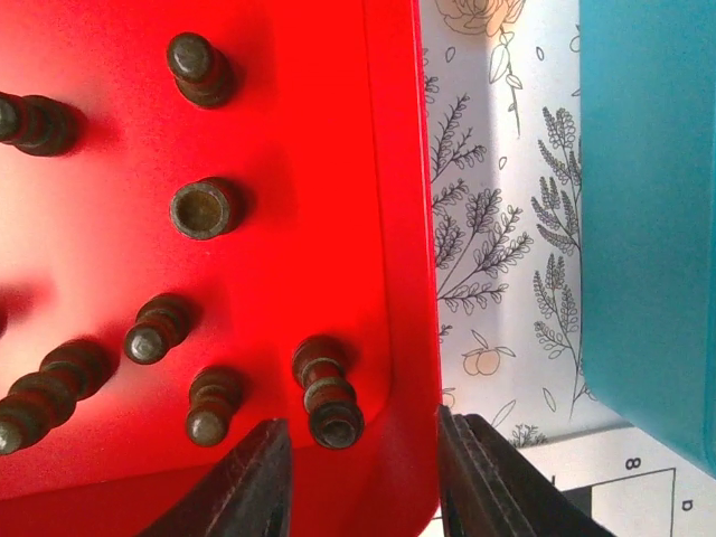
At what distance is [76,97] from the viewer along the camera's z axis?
13.0cm

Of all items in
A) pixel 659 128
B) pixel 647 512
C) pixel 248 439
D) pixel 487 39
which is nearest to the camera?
pixel 248 439

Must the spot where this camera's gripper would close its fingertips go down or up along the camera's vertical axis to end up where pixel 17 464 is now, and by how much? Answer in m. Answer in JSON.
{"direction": "down", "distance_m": 0.024}

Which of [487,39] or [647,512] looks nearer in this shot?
[487,39]

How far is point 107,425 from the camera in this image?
146mm

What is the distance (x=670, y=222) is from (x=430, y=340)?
0.073 m

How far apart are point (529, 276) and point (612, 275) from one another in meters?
0.026

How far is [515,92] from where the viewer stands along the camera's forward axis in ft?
0.498

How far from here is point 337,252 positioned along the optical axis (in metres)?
0.148

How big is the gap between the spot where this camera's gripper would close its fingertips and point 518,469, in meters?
0.034

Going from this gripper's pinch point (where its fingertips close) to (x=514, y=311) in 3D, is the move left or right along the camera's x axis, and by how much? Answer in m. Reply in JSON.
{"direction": "right", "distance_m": 0.051}

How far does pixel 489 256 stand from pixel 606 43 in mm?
73

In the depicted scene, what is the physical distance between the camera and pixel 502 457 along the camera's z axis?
2.83 inches

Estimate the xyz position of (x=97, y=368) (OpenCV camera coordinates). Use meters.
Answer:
(-0.074, 0.028, 0.137)

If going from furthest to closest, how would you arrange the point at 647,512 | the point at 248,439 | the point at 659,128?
the point at 647,512, the point at 659,128, the point at 248,439

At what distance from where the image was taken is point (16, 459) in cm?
14.2

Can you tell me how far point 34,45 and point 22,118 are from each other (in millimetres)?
32

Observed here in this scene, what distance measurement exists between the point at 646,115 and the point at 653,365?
71 mm

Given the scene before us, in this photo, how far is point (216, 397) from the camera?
0.133 meters

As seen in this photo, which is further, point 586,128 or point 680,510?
point 680,510

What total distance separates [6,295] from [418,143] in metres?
0.121

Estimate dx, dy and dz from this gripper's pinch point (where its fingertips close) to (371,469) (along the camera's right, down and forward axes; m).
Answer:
(0.001, 0.023, 0.042)

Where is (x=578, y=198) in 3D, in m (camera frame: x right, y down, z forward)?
(0.075, -0.024, 0.162)

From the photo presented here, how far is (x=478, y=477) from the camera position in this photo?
6.9 cm

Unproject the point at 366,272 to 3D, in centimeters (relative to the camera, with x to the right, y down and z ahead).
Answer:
(0.3, 0.1, 15.1)

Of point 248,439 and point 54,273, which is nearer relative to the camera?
point 248,439

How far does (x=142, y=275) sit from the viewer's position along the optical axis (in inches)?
5.52
